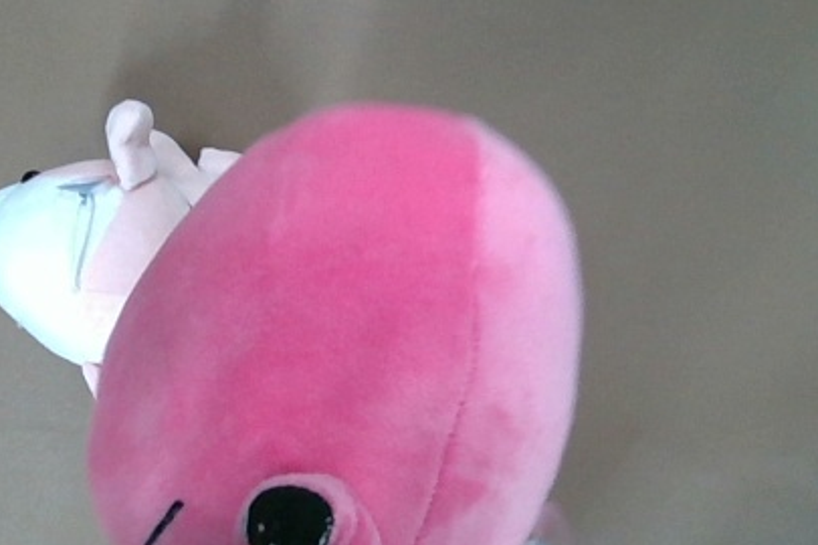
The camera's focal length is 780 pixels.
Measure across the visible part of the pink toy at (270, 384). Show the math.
Real span ≈ 12.3 cm
Opposite edges: (95, 410), (579, 340)
Span in the image = √((579 - 95)² + (410 - 340)²) = 489 px
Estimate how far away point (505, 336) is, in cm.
17.8
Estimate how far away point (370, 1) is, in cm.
47.5
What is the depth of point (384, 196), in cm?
19.2
